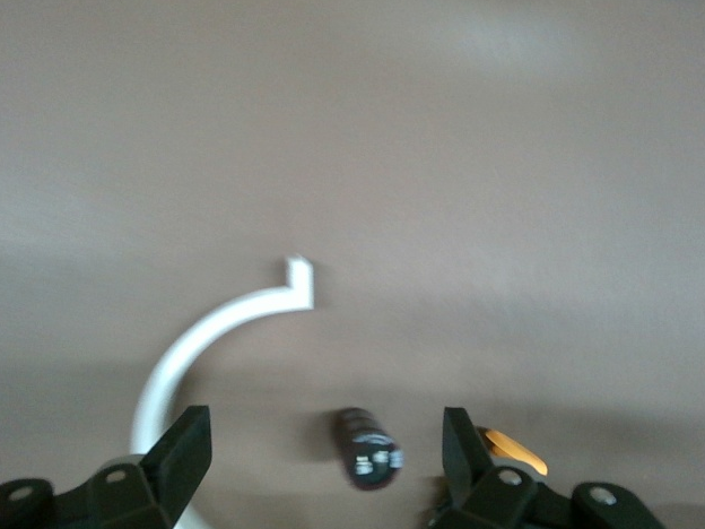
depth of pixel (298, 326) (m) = 0.250
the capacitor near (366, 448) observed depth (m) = 0.207
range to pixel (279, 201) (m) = 0.251
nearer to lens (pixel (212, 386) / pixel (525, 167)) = pixel (212, 386)
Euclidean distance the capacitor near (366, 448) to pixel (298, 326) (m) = 0.077
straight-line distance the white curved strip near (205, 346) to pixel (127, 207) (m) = 0.086
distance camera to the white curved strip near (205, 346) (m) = 0.226
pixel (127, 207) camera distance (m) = 0.235
